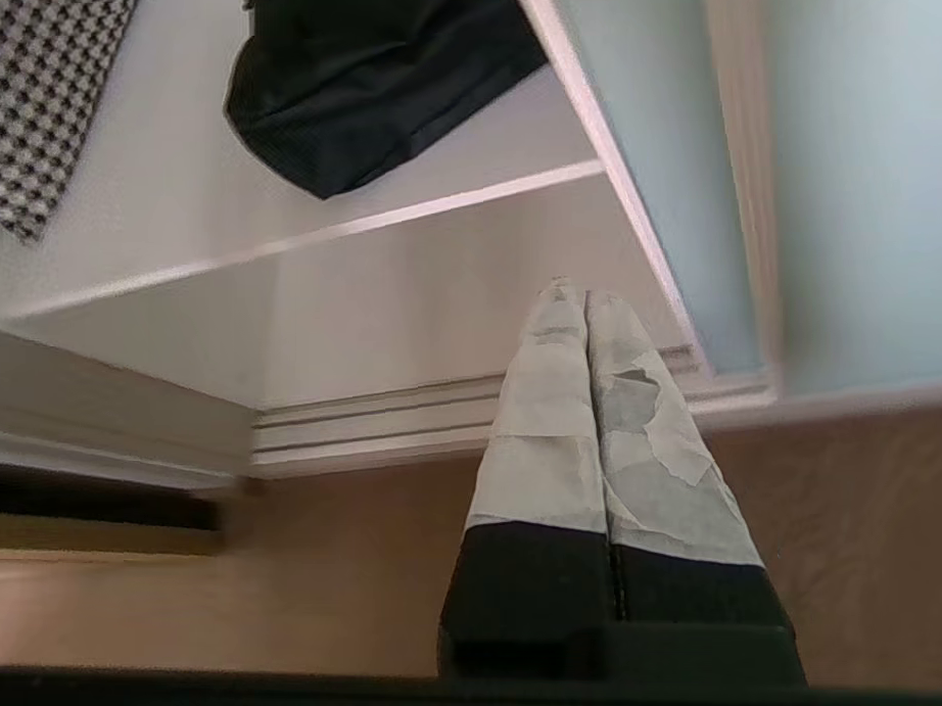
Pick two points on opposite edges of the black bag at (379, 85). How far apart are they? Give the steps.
Actual span: about 21.4 cm
Opposite edges: (230, 85), (515, 85)
Span in pixels = 515 - 230 = 285 px
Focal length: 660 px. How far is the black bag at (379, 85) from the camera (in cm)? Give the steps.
Depth = focal length * actual span / span in pixels = 660 * 21.4 / 285 = 49.6 cm
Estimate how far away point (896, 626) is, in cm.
79.7
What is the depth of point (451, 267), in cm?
106.4
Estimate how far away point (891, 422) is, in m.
0.870
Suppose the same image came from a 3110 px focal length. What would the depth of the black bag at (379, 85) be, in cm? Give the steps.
Depth = focal length * actual span / span in pixels = 3110 * 21.4 / 285 = 233.5 cm
